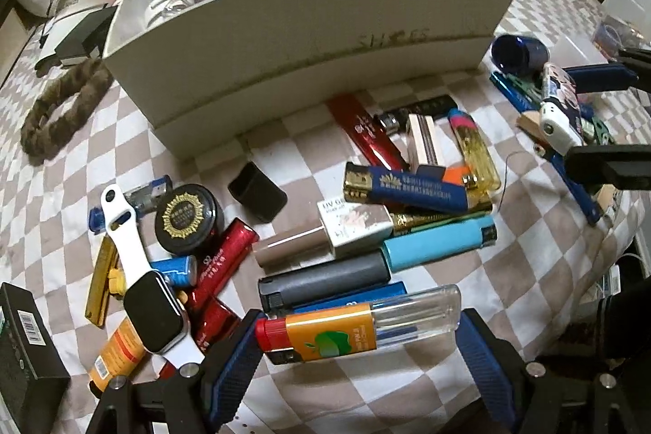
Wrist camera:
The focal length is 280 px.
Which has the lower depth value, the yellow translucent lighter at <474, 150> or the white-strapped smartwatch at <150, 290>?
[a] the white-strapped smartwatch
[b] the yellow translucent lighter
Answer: [a]
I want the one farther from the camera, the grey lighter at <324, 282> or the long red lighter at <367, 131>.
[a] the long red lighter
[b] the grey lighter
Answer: [a]
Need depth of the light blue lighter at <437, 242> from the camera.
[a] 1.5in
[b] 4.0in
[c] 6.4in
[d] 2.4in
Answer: [c]
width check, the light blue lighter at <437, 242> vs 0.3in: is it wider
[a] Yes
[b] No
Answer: [a]
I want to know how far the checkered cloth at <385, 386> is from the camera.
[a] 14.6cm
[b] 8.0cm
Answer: [a]
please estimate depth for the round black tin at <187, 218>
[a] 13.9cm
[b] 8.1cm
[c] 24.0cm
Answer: [a]
